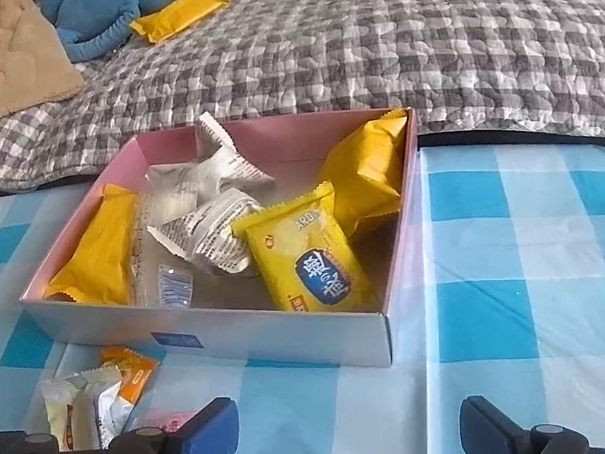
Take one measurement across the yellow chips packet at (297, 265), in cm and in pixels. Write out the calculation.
Actual size ≈ 5.1 cm
Edges: (264, 279), (349, 246)
Apparent size = √((349 - 264)² + (279 - 246)²) = 91 px
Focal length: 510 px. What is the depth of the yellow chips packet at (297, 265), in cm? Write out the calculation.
Distance from the camera = focal length × actual size / apparent size = 510 × 5.1 / 91 = 28.6 cm
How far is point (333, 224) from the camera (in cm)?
29.2
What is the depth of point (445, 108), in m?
0.382
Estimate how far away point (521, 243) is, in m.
0.315
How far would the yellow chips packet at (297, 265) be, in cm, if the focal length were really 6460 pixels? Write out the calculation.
Distance from the camera = focal length × actual size / apparent size = 6460 × 5.1 / 91 = 362.0 cm
